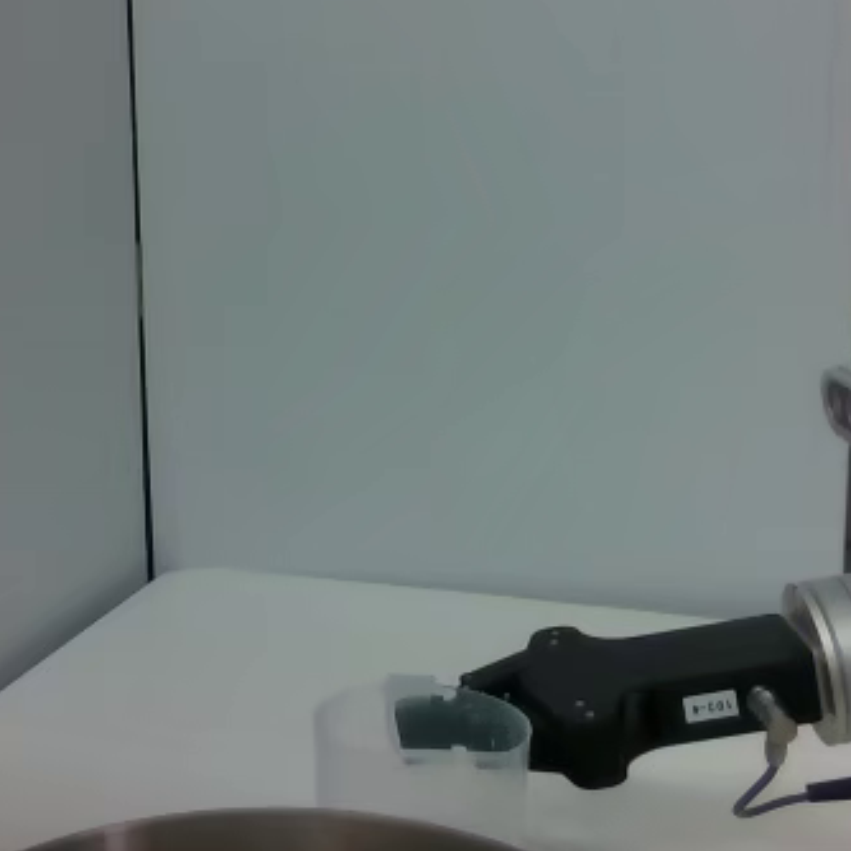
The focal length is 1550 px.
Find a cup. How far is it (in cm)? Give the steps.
Location: (401, 752)
Opposite edges: (314, 729), (527, 771)
Size in pixels = √((527 − 314)² + (771 − 729)²) = 217 px
Actual size ≈ 7.4 cm
Depth = focal length × actual size / size in pixels = 1550 × 7.4 / 217 = 52.9 cm
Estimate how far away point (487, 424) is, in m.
0.878
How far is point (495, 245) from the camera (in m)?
0.854
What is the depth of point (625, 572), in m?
0.869
